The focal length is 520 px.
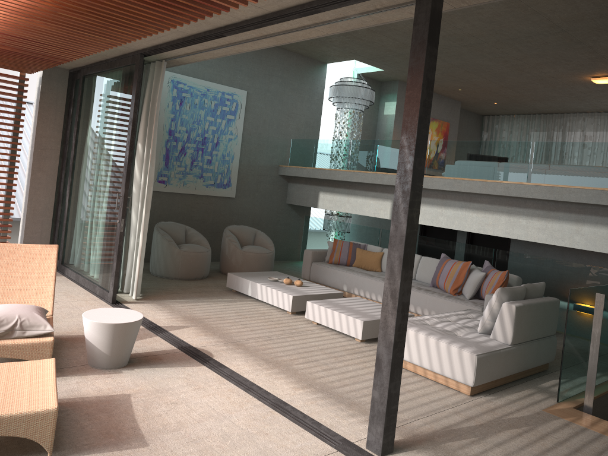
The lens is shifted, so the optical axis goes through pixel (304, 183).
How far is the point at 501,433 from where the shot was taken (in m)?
3.74

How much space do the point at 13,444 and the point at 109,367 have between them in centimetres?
122

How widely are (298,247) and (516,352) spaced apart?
6.78 m

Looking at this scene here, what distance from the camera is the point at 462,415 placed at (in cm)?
399

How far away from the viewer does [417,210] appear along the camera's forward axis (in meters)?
3.28

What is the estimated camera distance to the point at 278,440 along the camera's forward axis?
3.31 m

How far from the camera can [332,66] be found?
38.4 feet

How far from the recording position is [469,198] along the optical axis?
777 cm

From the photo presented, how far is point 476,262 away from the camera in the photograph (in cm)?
816

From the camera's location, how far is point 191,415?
11.5 feet

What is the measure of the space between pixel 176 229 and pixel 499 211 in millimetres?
4881

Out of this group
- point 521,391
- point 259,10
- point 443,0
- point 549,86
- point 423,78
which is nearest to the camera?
point 423,78

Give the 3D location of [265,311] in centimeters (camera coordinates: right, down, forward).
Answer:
(-48, 158, 650)

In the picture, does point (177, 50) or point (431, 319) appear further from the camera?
point (177, 50)

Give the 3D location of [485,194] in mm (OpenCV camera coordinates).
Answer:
(2624, 152, 7589)

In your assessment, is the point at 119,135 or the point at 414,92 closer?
the point at 414,92

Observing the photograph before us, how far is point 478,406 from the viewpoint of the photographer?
166 inches

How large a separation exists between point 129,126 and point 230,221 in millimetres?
4231

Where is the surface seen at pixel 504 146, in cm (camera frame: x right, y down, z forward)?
(281, -52, 735)

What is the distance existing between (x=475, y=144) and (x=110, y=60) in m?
5.18

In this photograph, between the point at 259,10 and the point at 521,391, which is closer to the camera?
the point at 259,10

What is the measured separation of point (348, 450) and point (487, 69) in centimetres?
879

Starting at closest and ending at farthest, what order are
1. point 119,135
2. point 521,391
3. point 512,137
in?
1. point 521,391
2. point 119,135
3. point 512,137
